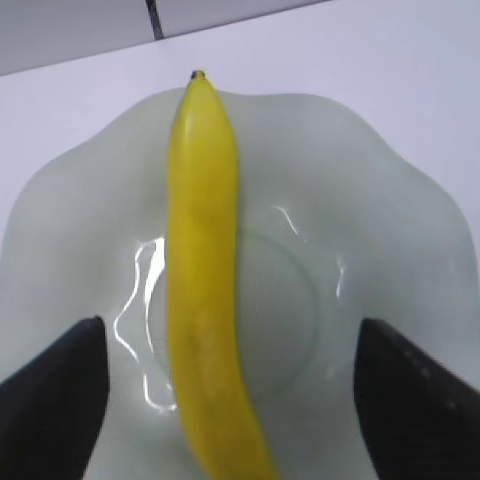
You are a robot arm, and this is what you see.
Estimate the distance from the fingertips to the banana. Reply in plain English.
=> The Euclidean distance from the gripper fingertips to the banana is 10.4 centimetres.
